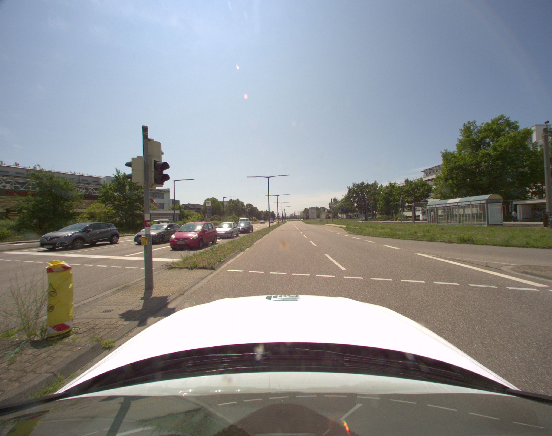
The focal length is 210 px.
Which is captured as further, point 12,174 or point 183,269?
point 12,174

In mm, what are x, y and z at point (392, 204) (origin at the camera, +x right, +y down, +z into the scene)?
(29376, -3187, 53897)

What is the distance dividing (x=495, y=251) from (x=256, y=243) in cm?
1219

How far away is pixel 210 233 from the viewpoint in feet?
43.3

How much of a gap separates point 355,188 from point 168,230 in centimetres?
6608

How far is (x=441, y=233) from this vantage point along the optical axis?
51.7 ft

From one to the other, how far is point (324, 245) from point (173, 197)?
32194mm

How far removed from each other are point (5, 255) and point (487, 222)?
1318 inches

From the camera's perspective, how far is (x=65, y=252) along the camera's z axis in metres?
10.8

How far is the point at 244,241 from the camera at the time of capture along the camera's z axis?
504 inches

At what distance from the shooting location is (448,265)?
6.55m

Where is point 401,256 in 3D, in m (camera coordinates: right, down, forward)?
(4.85, 1.58, 8.24)

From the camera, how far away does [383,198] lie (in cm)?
5585

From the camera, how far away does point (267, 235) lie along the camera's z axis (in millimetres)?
21650

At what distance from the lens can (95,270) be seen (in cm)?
672

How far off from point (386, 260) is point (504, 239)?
8.52m

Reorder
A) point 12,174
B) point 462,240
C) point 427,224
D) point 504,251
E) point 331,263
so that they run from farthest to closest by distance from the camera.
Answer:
point 12,174 > point 427,224 > point 462,240 > point 504,251 > point 331,263

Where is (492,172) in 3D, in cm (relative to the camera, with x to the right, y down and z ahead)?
(2860, -582, 2772)

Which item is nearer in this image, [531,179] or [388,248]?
[388,248]

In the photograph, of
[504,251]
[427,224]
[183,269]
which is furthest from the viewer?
[427,224]

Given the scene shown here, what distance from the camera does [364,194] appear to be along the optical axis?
7140cm

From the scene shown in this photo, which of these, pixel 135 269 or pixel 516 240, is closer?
pixel 135 269

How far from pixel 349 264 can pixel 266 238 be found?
36.6ft
